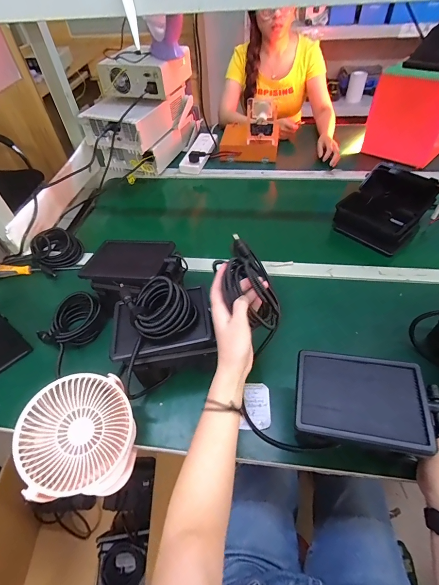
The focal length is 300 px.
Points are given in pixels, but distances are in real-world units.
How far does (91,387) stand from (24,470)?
12.0 centimetres

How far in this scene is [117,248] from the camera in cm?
62.6

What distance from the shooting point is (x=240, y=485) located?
60.0 cm

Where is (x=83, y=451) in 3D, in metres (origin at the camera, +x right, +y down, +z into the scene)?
(-0.184, 0.216, 0.408)

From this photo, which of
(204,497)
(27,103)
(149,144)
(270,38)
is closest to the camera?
(204,497)

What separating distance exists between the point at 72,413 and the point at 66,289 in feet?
1.522

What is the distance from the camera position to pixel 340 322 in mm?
628

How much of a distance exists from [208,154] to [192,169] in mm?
83

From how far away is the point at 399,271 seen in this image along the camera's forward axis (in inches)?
26.65

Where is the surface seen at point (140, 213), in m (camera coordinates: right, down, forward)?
(-0.289, -0.287, 1.094)

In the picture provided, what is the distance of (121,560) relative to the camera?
853mm

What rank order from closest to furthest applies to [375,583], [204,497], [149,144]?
[204,497] → [375,583] → [149,144]

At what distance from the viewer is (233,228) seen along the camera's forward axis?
994mm

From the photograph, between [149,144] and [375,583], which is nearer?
[375,583]

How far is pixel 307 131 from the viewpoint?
1.240 meters

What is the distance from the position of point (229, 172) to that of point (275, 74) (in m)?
0.533

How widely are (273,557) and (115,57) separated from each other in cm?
129.3

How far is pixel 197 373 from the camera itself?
0.566 metres

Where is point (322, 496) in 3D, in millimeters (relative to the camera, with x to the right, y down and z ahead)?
(214, 426, 626)

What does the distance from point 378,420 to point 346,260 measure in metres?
0.569

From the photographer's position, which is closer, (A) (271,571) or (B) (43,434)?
(B) (43,434)

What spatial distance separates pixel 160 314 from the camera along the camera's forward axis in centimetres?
45.5
